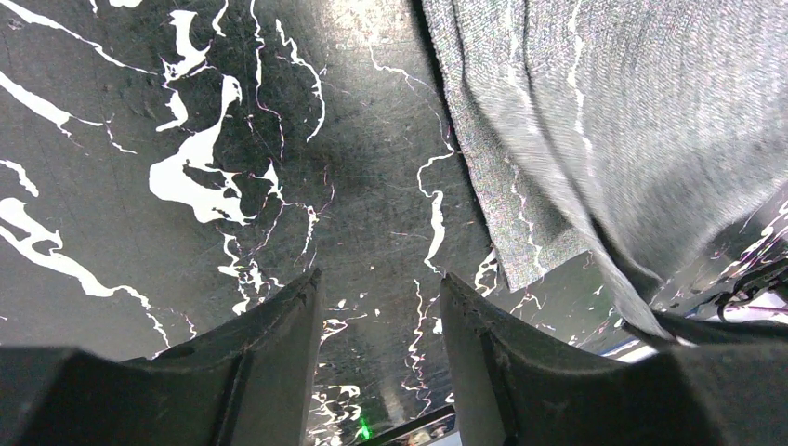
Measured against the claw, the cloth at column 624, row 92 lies right.
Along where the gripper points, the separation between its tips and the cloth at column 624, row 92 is 0.074 meters.
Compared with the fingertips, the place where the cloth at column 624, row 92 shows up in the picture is higher.
